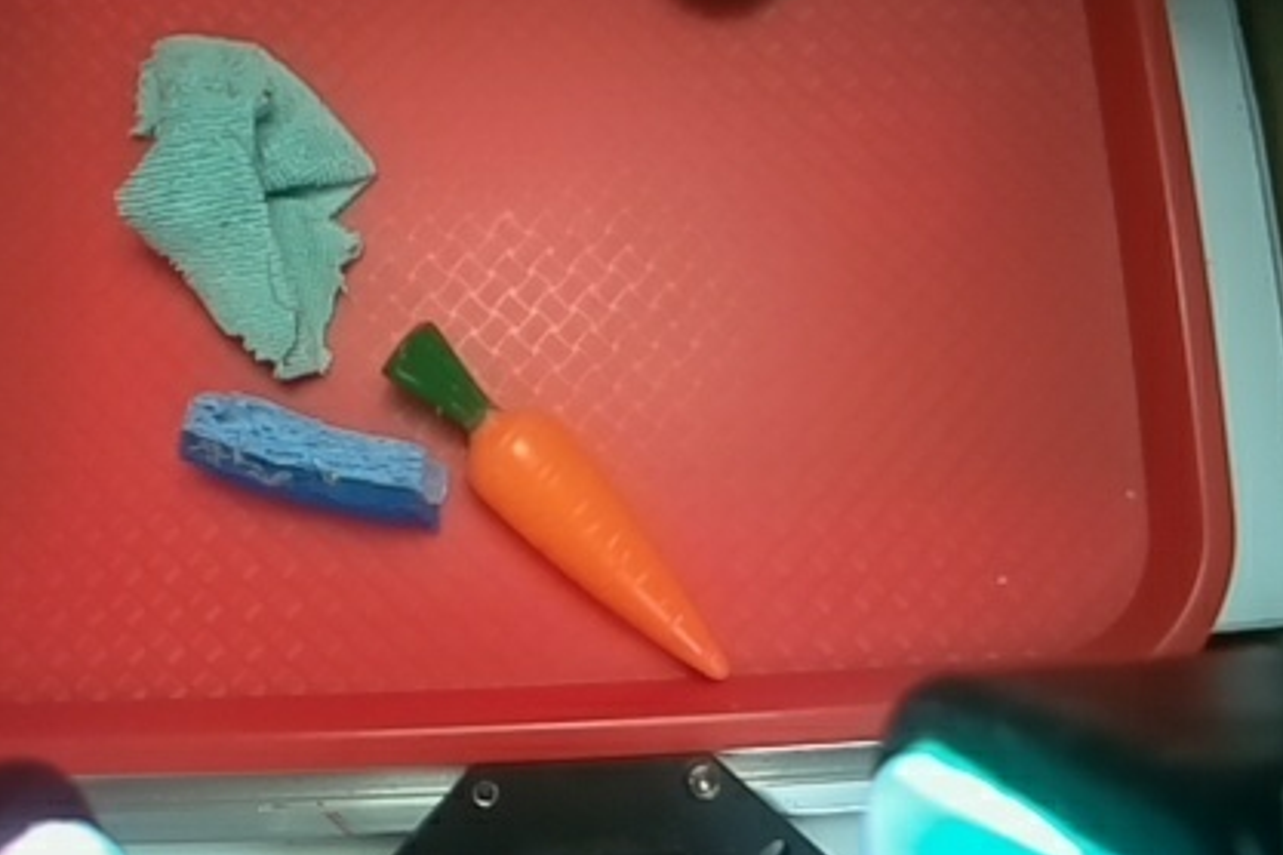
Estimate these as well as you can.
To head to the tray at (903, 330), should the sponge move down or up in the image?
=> up
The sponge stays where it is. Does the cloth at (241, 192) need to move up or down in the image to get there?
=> down
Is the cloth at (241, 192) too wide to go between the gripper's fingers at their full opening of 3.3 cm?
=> yes
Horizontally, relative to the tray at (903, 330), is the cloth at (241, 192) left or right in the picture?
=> left
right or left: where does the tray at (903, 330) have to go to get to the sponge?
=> left
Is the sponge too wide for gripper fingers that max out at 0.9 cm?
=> yes
